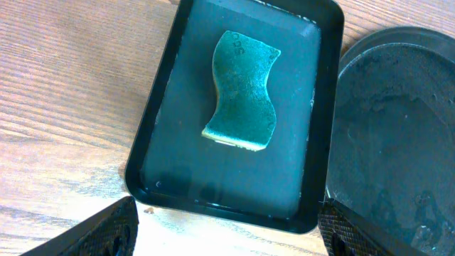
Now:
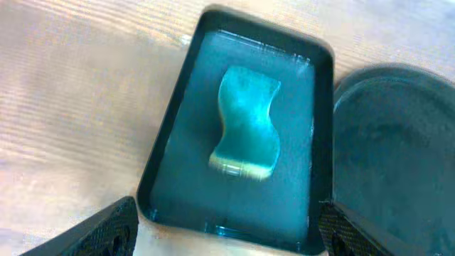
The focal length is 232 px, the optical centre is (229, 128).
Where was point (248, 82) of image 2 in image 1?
[245, 51]
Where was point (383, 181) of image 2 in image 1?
[381, 156]
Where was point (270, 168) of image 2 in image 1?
[264, 146]
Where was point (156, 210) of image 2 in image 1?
[146, 188]
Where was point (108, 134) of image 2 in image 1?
[93, 106]
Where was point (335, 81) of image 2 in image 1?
[342, 48]
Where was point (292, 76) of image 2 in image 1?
[294, 41]
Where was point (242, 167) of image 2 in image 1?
[235, 144]
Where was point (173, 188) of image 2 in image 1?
[164, 164]
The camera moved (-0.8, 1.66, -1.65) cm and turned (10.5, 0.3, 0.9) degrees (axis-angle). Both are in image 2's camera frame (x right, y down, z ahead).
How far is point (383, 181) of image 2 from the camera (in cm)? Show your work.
In image 1: (381, 156)
Lens distortion: small
Corrected for the turn = (381, 156) rotated by (-10.5, -0.3, -0.9) degrees = (386, 198)
Shift in y = 198 - 181 = 17 px
Pixels from centre = 198 - 128 = 70 px
Depth = (focal length · move down - pixels from centre · move ahead) / shift = (232 · 1.66 - 70 · (-1.65)) / 17 = (385.12 - (-115.5)) / 17 = 500.62 / 17 = 29.4 cm
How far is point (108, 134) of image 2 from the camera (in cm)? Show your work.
In image 1: (93, 106)
Lens distortion: small
Corrected for the turn = (93, 106) rotated by (-10.5, -0.3, -0.9) degrees = (91, 151)
Shift in x = 91 - 108 = -17 px
Pixels from centre = 91 - 229 = -138 px
Depth = (focal length · move right - pixels from centre · move ahead) / shift = (232 · (-0.8) - (-138) · (-1.65)) / (-17) = (-185.6 - 227.7) / (-17) = -413.3 / (-17) = 24.3 cm
